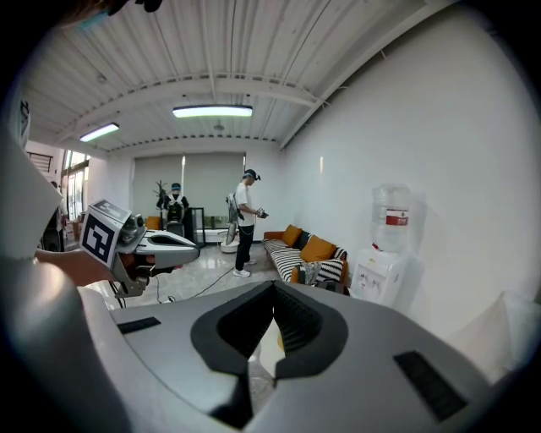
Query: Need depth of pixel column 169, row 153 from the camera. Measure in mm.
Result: roughly 2576 millimeters
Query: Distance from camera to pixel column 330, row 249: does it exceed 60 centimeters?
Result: yes
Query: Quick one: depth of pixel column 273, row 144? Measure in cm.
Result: roughly 316.2 centimeters
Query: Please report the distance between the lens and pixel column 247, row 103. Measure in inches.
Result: roughly 65.5 inches
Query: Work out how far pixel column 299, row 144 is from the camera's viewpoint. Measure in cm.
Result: roughly 237.7 centimeters
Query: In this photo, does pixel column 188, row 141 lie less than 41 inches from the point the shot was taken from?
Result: no
